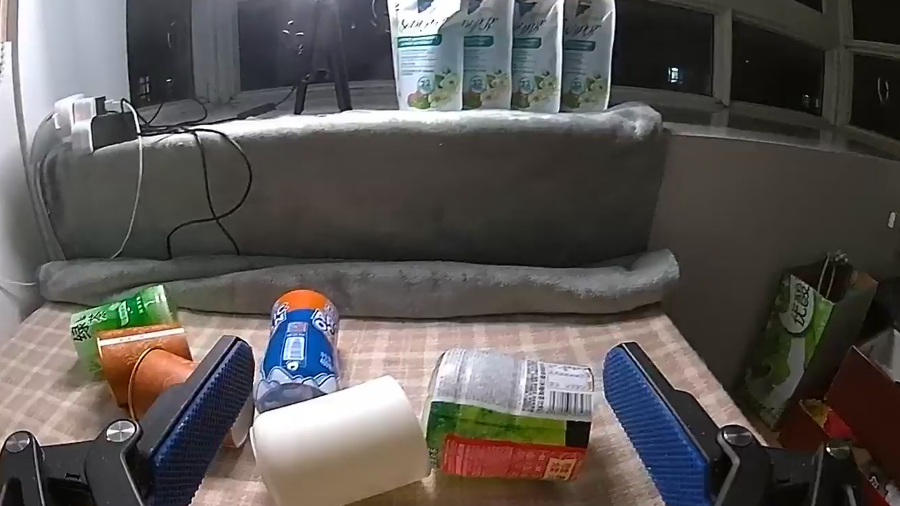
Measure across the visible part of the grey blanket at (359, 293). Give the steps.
True span ~ 5.6 cm
Opposite edges: (359, 262), (359, 316)
Span in pixels = 316 - 262 = 54 px
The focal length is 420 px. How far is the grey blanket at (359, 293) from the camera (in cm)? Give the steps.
Distance from the camera = focal length * true span / span in pixels = 420 * 5.6 / 54 = 43.6 cm
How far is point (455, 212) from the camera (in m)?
0.438
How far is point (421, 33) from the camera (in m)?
0.487
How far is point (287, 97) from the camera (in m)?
1.129
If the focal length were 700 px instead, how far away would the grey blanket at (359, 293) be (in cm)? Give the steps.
Distance from the camera = focal length * true span / span in pixels = 700 * 5.6 / 54 = 72.6 cm
